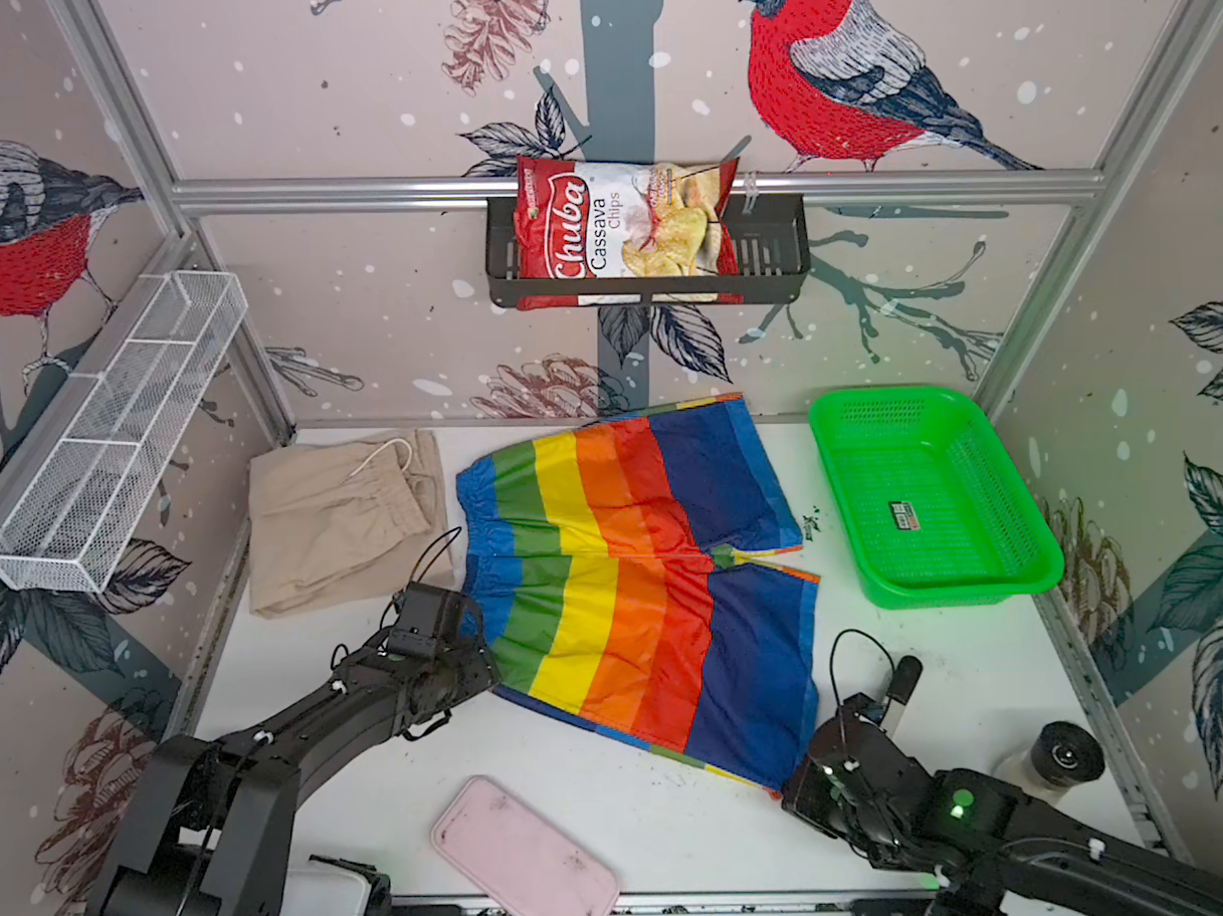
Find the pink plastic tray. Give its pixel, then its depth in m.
(521, 862), 0.776 m
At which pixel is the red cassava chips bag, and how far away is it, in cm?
(576, 218), 90.5 cm
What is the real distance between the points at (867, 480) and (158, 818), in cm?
103.1
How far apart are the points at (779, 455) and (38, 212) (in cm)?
102.5
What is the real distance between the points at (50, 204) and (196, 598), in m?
0.531
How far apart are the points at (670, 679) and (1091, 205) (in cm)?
83.8
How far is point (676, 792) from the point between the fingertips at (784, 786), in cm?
12.4
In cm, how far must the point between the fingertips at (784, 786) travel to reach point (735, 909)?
14.0
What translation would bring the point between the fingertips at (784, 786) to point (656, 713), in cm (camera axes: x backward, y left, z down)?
-5.9, 14.2, -6.6
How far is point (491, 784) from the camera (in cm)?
83.8
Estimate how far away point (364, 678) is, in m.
0.623
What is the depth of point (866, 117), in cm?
92.8
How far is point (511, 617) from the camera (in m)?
0.973
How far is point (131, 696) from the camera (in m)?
0.884
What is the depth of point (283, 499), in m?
1.086
